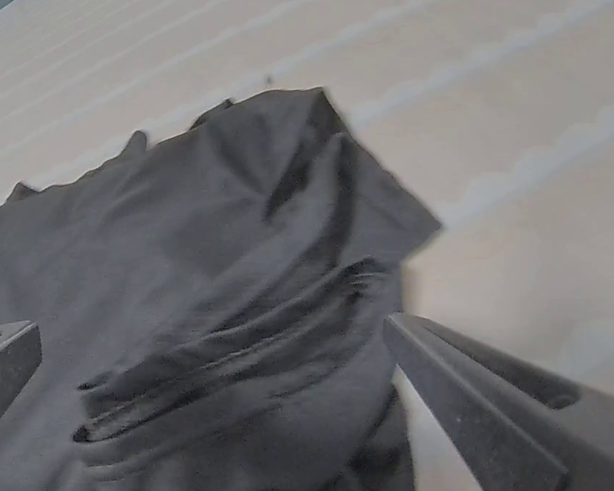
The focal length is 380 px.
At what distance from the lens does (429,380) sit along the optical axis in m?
0.09

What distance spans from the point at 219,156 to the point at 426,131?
11.1 cm

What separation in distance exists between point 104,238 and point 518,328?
0.608ft

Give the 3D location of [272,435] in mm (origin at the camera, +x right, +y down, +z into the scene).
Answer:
(-10, 68, 134)

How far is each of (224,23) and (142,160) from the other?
183 millimetres

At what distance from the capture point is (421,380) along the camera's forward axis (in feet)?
0.31

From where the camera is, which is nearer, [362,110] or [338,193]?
[338,193]

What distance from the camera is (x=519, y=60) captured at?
196mm

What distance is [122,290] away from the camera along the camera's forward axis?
0.548ft

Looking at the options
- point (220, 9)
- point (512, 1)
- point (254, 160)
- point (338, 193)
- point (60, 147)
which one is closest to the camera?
point (338, 193)

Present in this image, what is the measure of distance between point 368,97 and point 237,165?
86 mm

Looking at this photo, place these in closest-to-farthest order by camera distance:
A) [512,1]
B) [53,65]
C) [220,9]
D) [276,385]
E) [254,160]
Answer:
[276,385] < [254,160] < [512,1] < [220,9] < [53,65]

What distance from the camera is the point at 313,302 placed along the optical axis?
0.466 feet

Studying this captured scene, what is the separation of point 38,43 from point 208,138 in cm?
53.0

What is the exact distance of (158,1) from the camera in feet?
1.23

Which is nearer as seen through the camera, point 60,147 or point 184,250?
point 184,250

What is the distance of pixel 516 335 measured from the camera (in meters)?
0.14

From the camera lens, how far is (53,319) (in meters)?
0.18

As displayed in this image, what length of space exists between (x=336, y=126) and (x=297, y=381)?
12.1cm

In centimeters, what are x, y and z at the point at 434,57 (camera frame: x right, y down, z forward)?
(8.3, -10.8, 21.3)

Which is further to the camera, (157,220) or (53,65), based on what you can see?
(53,65)

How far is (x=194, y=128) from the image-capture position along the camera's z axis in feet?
0.73

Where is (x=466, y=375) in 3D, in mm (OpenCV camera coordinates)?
(33, 27, 79)
